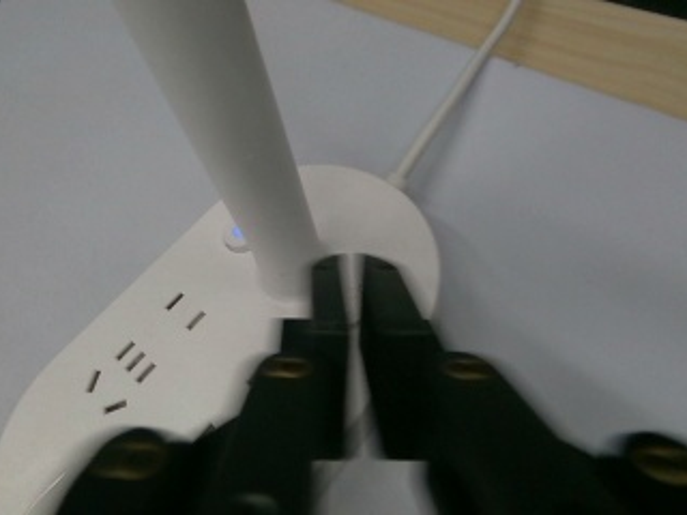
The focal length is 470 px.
what is distance of point column 331, row 149 to the camera
Answer: 9.3 in.
what is distance of point column 396, row 359 to the camera
Answer: 3.0 in.
what is distance of point column 138, row 295 to the camera
Answer: 6.7 in.
what is distance of point column 86, row 144 to the camera
Answer: 10.4 in.
